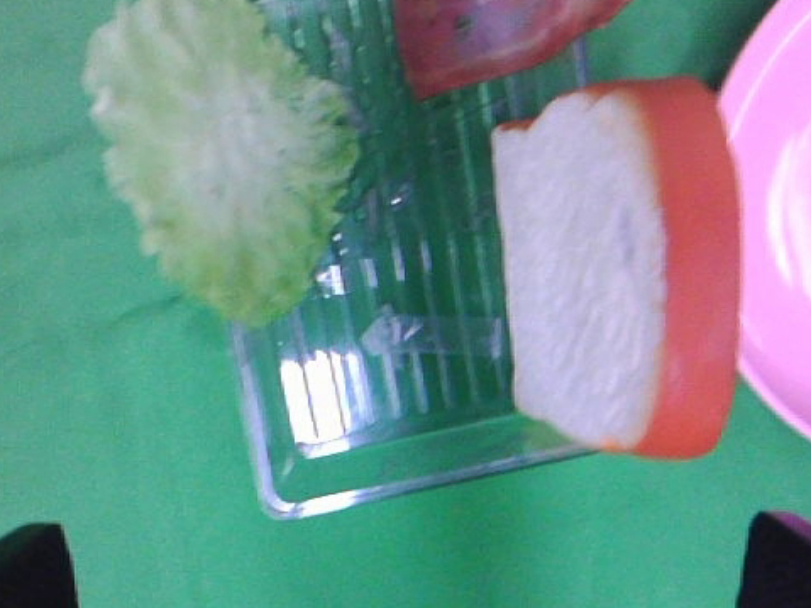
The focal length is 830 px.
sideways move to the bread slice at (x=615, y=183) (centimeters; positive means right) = +5.3
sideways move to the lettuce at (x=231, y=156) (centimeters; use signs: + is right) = -5.8
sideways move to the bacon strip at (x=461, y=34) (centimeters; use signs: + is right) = +2.4
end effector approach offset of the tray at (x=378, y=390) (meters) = 0.205
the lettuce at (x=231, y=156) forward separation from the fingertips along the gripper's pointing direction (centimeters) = 19.5
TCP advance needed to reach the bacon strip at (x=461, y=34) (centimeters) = 23.5
